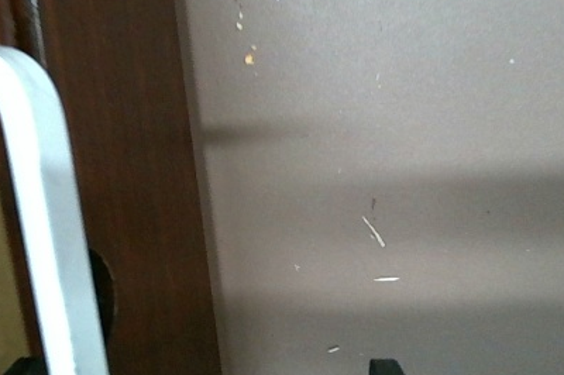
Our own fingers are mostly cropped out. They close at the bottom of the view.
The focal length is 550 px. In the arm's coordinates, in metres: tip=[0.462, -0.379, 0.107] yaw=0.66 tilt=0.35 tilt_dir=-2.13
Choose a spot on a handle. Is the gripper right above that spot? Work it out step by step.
Handle: pixel (58, 288)
Where the gripper would land: (298, 243)
Gap right in the picture ≈ -0.018 m
Gap up in the picture ≈ 0.043 m, after correcting for the viewing angle (in raw pixels, the point is below the landing spot)
Picture right, in the arm's axes = (cos(yaw), sin(yaw)) = (cos(0.66), sin(0.66)) = (0.790, 0.613)
Picture up, in the arm's axes = (-sin(yaw), cos(yaw)) = (-0.613, 0.790)
Move = gap right × picture right + gap up × picture up = -0.018 × (0.790, 0.613) + 0.043 × (-0.613, 0.790) = (-0.041, 0.023) m
Target = tip + move = (0.462, -0.379) + (-0.041, 0.023) = (0.421, -0.356) m
Distance to move = √((-0.041)² + 0.023²) = 0.047 m
Lined up (within 0.02 m)? 0.047 ≥ 0.02, so no
